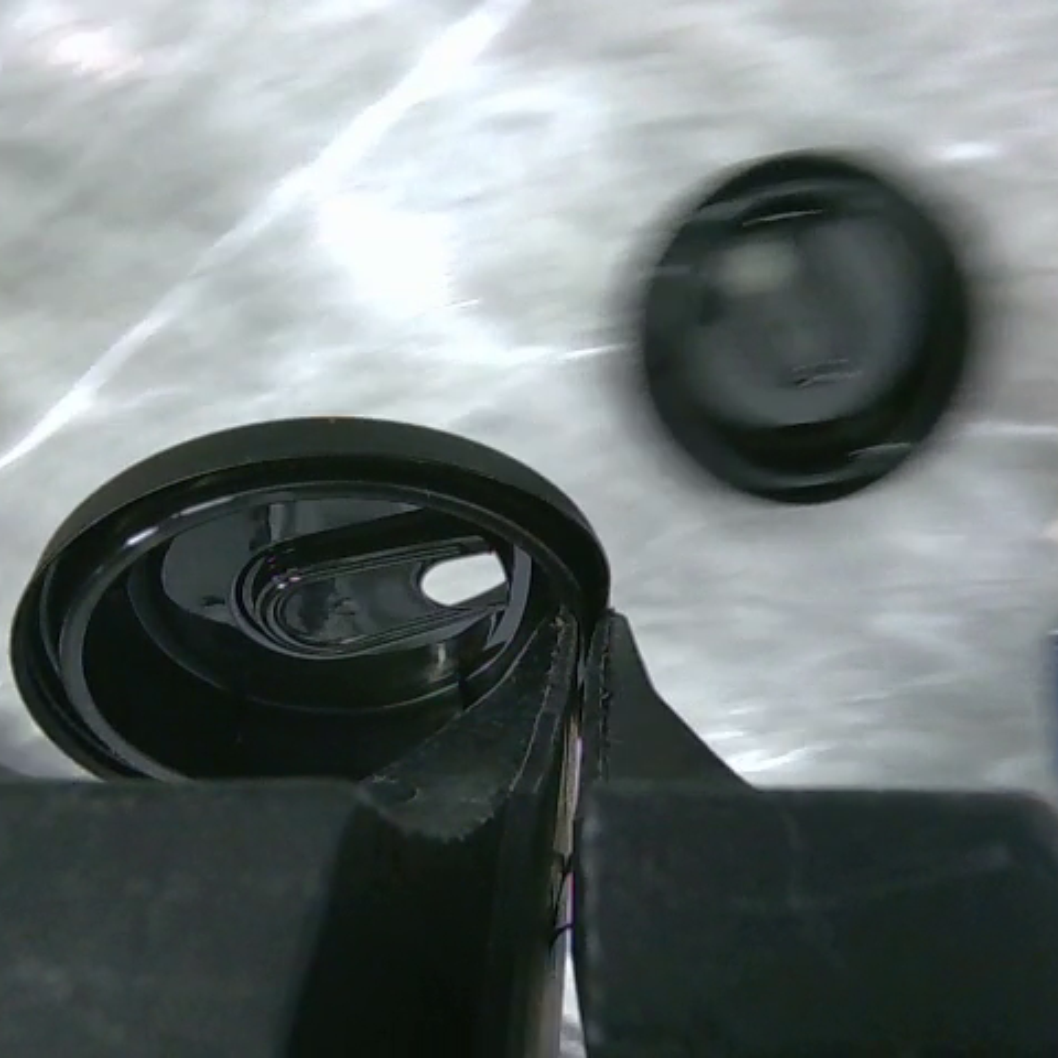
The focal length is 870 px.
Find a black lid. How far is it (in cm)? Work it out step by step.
Location: (805, 318)
Endpoints: (714, 475), (894, 187)
Apparent span = √((894 - 714)² + (475 - 187)²) = 340 px
Real span ≈ 8.9 cm
Depth = focal length × real span / apparent span = 870 × 8.9 / 340 = 22.8 cm
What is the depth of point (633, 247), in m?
0.231
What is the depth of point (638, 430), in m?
0.253
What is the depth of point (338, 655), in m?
0.159
